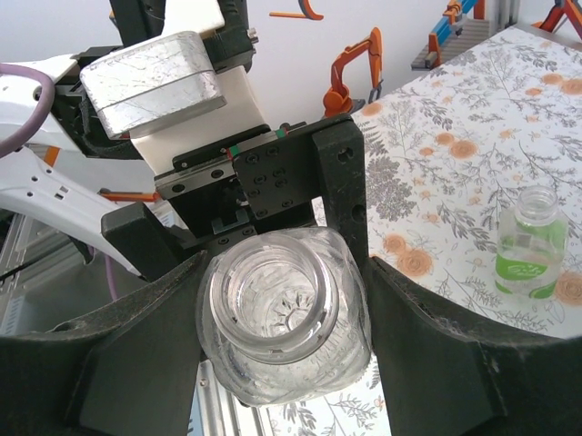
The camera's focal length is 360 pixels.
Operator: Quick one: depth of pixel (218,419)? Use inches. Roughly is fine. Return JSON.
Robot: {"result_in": 18}
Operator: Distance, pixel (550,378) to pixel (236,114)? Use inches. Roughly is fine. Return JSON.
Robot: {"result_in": 6}
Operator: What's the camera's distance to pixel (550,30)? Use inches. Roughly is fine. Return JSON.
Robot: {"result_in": 27}
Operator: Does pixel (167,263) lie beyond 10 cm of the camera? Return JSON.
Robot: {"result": true}
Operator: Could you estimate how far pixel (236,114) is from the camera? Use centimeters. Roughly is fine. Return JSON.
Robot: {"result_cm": 16}
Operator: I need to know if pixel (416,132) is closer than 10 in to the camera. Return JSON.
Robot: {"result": false}
